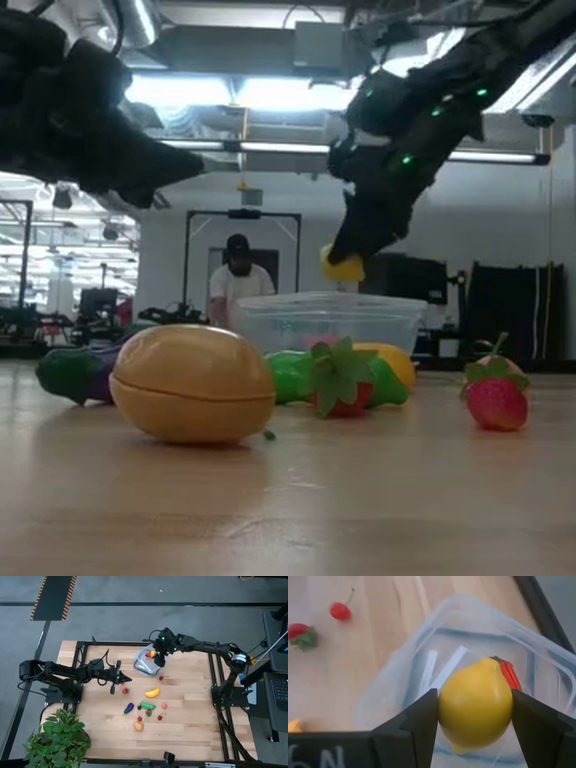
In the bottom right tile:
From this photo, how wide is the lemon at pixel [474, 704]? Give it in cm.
4.1 cm.

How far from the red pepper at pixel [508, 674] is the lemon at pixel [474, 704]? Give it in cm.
13.0 cm.

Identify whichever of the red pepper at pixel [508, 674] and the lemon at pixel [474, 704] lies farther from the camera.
The red pepper.

